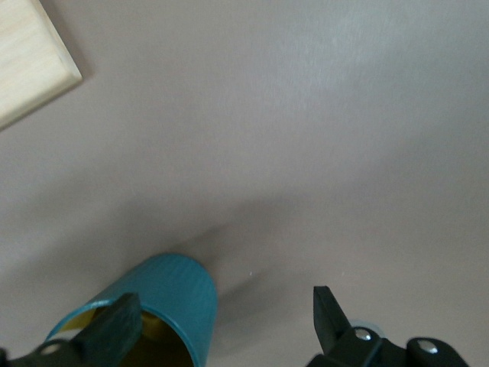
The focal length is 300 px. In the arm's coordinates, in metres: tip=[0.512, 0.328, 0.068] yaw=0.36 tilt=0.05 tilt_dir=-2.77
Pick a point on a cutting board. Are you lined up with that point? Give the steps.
Cutting board: pixel (38, 68)
Spot straight below the gripper: (236, 251)
Error right in the image ≈ -0.122 m
Error up in the image ≈ 0.132 m
Image right, in the arm's axes = (cos(yaw), sin(yaw)) = (cos(0.36), sin(0.36)) = (0.936, 0.352)
Image up, in the arm's axes = (-sin(yaw), cos(yaw)) = (-0.352, 0.936)
Move = error right × image right + error up × image up = -0.122 × (0.936, 0.352) + 0.132 × (-0.352, 0.936) = (-0.161, 0.081) m
Goal = tip + move = (0.512, 0.328) + (-0.161, 0.081) = (0.351, 0.409) m
Length of the move = √((-0.161)² + 0.081²) = 0.180 m
Lined up (within 0.02 m)? 0.180 ≥ 0.02, so no
